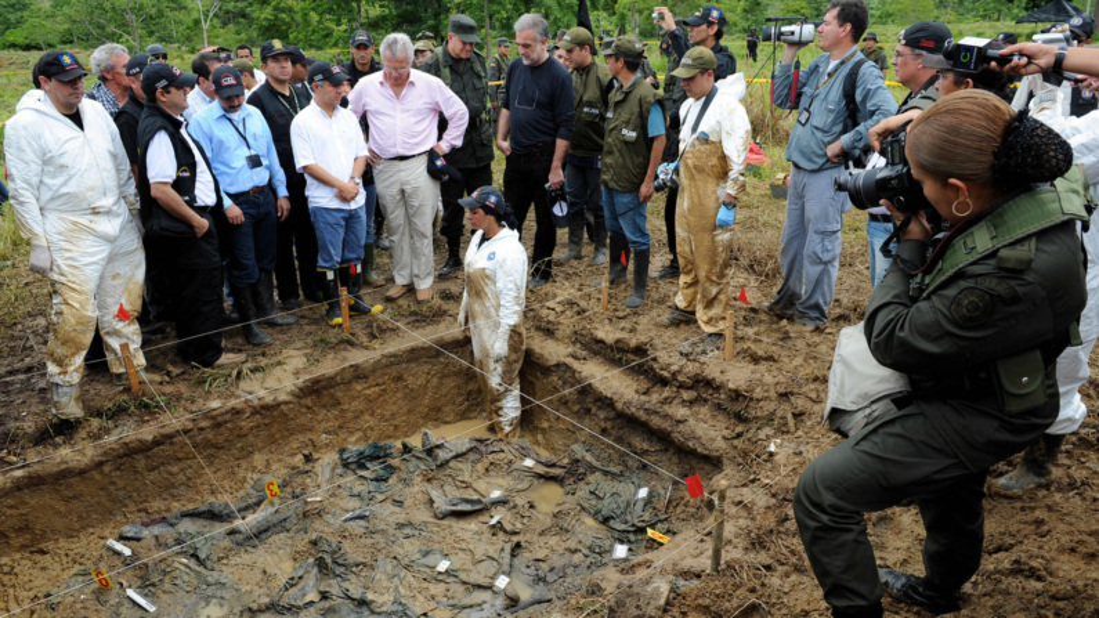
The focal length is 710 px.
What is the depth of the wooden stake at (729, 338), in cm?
538.3
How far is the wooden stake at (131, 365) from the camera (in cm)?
528.9
